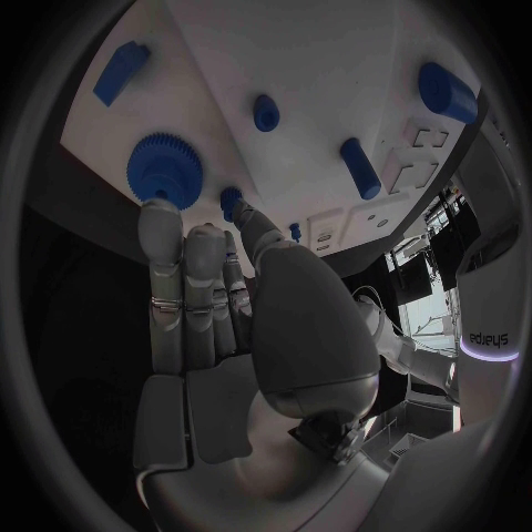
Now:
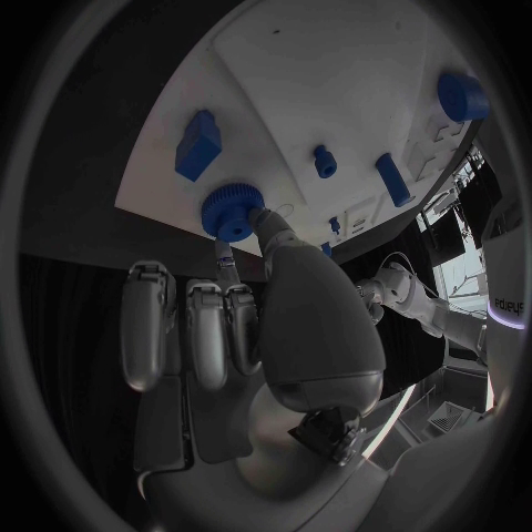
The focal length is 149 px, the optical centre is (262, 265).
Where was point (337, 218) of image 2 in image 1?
[299, 226]
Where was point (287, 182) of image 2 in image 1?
[231, 152]
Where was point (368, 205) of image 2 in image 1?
[334, 216]
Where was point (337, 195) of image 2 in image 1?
[292, 183]
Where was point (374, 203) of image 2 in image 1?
[341, 215]
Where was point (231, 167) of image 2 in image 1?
[164, 116]
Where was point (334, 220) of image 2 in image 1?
[295, 226]
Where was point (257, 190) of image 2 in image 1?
[195, 152]
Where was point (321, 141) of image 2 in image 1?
[264, 89]
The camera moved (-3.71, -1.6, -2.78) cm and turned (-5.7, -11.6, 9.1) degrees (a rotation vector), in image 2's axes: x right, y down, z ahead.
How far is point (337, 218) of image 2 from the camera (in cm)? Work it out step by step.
Match in image 1: (299, 226)
Lens distortion: too large to triangulate
Depth: about 21.6 cm
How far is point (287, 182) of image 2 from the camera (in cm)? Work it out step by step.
Match in image 1: (231, 152)
Lens distortion: too large to triangulate
Depth: about 12.3 cm
